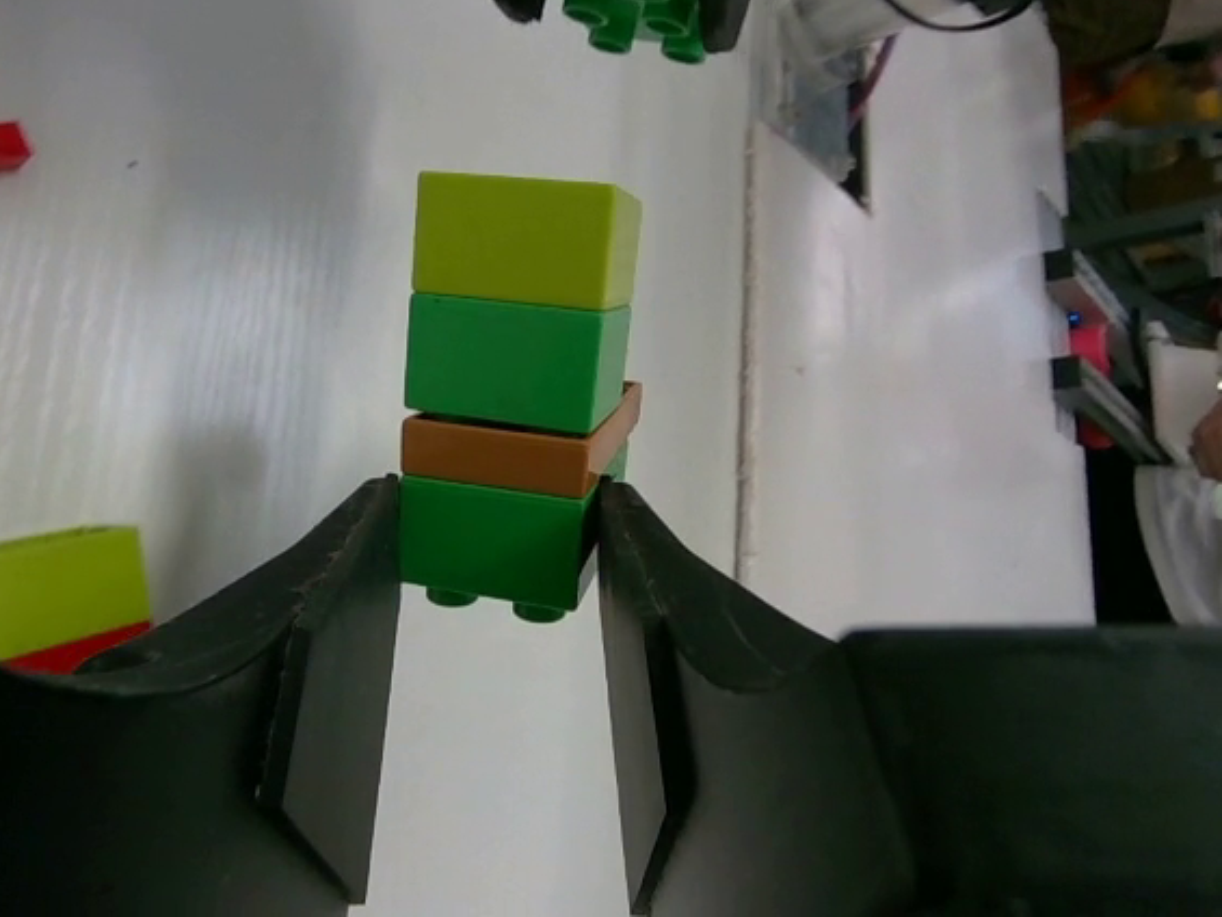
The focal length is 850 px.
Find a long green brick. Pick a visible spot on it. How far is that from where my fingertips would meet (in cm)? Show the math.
Where the fingertips would meet: pixel (499, 504), depth ≈ 14.9 cm
Long green brick: pixel (14, 597), depth ≈ 15.2 cm
Forward = object depth - fingertip depth = 15.2 - 14.9 = 0.3 cm
Right of the fingertips ≈ -8.8 cm
Down from the fingertips ≈ 1.8 cm
Distance = √(forward² + right² + down²) = √(0.3² + (-8.8)² + 1.8²) = 9.0 cm
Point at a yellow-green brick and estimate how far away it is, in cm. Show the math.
Position in the image: (526, 241)
Edges: (520, 301), (532, 180)
Size in pixels = √((532 - 520)² + (301 - 180)²) = 122 px
Actual size ≈ 1.8 cm
Distance = focal length · actual size / size in pixels = 850 · 1.8 / 122 = 12.5 cm
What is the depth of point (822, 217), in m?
0.468
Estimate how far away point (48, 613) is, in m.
0.156
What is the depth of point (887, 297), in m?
0.522
